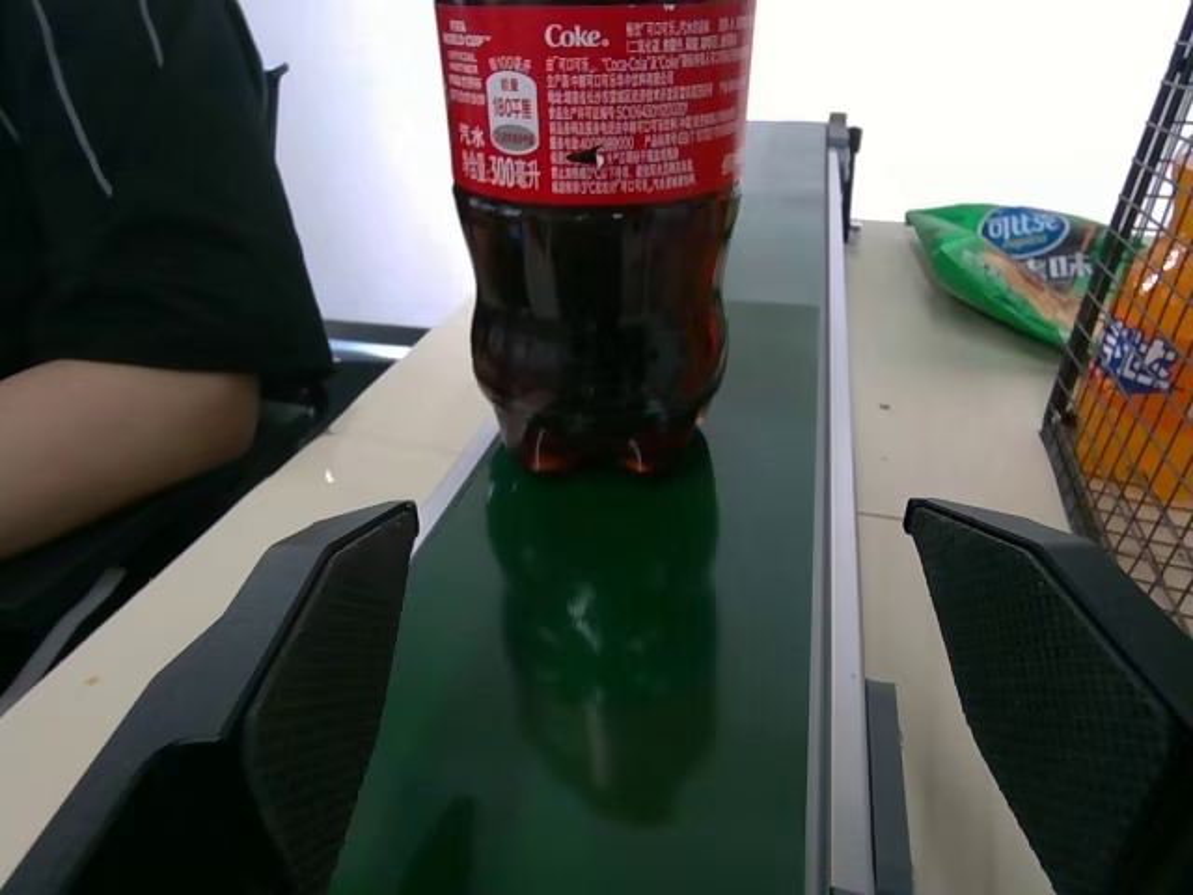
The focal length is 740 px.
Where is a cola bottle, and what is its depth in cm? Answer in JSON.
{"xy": [599, 112], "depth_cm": 13.1}
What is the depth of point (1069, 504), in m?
0.28
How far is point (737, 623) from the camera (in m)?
0.14
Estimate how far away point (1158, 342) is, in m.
0.24
